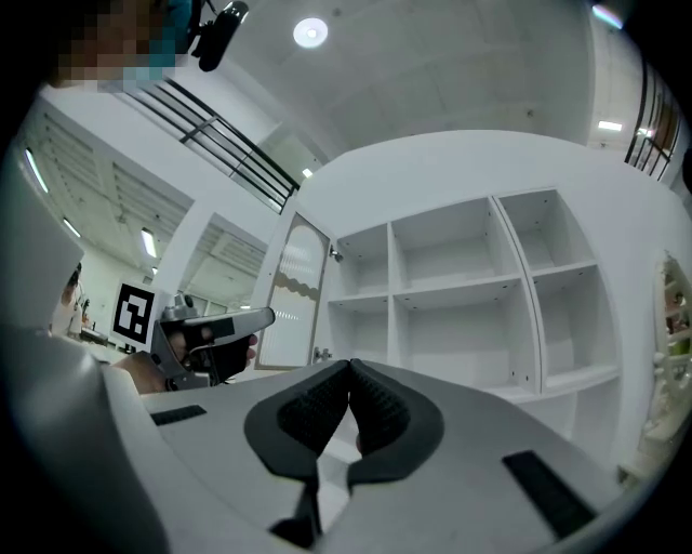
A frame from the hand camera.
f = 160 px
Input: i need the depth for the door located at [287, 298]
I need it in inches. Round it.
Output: 21 inches
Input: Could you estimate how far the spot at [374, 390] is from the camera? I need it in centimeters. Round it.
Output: 8 centimeters
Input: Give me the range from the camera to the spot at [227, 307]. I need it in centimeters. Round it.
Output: 587 centimeters
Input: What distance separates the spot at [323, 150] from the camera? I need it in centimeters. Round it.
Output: 301 centimeters
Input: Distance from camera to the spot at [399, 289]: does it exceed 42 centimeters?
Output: yes
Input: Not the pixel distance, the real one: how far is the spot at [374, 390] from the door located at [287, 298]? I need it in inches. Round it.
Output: 20 inches
